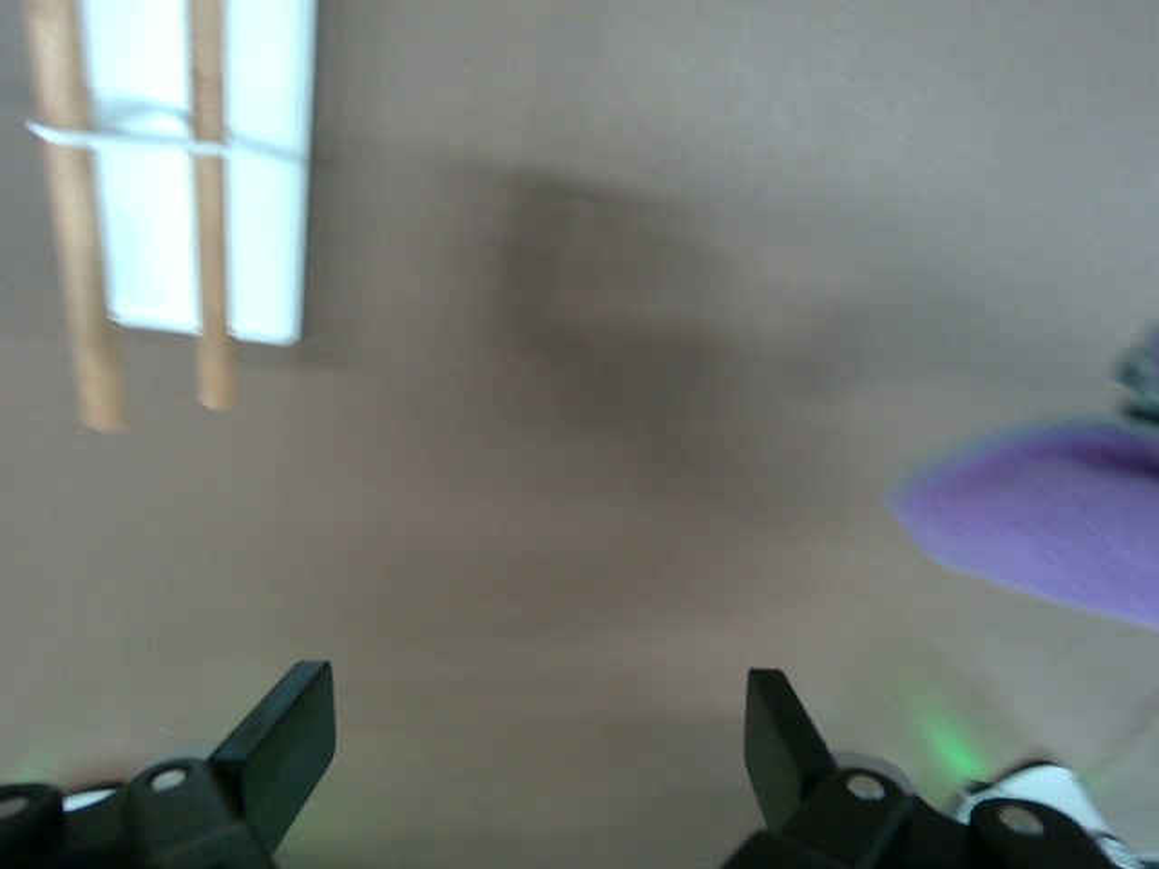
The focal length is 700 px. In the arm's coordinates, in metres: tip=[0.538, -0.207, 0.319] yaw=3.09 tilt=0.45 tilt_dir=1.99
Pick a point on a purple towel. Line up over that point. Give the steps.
Purple towel: pixel (1044, 511)
Going straight down, the gripper lands at: (455, 308)
Gap right in the image ≈ 0.210 m
Gap up in the image ≈ -0.023 m
Image right, in the arm's axes = (cos(yaw), sin(yaw)) = (cos(3.09), sin(3.09)) = (-0.999, 0.052)
Image up, in the arm's axes = (-sin(yaw), cos(yaw)) = (-0.052, -0.999)
Move = gap right × image right + gap up × image up = 0.210 × (-0.999, 0.052) + (-0.023) × (-0.052, -0.999) = (-0.209, 0.034) m
New position = tip + move = (0.538, -0.207) + (-0.209, 0.034) = (0.329, -0.173) m
Distance to move = √((-0.209)² + 0.034²) = 0.212 m
Lined up before the move (within 0.02 m)? 0.212 ≥ 0.02, so no
